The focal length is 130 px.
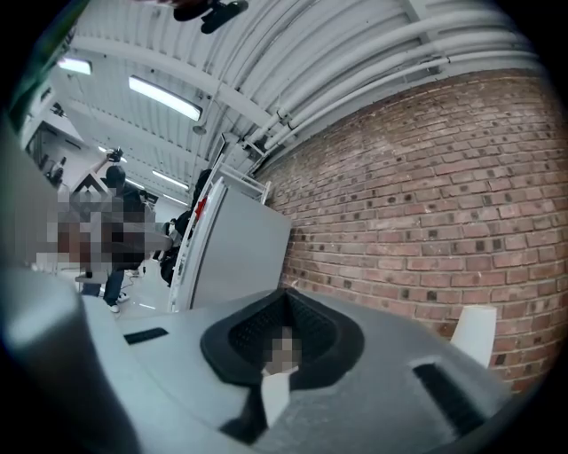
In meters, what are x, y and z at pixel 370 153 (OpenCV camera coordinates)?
(0.540, -0.442, 0.710)

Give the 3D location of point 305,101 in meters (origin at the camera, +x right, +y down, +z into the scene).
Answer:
(0.192, -1.167, 1.008)

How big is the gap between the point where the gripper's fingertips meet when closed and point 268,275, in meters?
0.74

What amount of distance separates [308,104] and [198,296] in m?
1.71

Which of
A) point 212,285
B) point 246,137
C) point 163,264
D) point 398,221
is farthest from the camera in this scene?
point 246,137

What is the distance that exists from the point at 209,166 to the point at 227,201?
8.330 feet

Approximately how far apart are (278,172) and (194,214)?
43.03 inches

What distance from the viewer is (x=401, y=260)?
17.21 inches

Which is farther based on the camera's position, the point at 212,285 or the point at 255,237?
the point at 255,237

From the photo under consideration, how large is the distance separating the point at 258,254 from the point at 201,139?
8.910ft

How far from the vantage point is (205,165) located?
279.8 cm

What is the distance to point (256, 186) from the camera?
1.49 m

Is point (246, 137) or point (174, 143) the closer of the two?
point (246, 137)

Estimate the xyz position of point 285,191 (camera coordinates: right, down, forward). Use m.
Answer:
(-0.004, -0.326, 1.332)

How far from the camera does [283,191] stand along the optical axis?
1358 millimetres

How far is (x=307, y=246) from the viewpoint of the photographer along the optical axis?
0.86m

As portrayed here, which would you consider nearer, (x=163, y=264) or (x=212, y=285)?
(x=212, y=285)

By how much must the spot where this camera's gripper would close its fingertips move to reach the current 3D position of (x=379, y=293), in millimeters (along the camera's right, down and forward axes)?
(402, 247, 349)

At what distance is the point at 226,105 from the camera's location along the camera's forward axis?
1.43 m

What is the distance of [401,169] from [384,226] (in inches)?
12.77

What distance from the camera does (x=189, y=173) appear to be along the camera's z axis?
3.44 meters

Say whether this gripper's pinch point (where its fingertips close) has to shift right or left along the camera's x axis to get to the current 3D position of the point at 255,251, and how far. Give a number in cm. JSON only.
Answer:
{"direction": "left", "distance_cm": 16.9}

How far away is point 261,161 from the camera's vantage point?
1.97 metres

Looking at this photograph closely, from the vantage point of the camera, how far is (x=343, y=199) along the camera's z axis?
76.9 cm

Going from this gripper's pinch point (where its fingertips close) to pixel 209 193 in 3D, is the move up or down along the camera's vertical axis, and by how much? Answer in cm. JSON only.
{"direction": "up", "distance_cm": 23.6}

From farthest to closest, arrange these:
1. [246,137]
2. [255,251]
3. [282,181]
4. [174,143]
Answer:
[174,143] > [246,137] > [282,181] > [255,251]

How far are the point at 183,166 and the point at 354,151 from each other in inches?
169.28
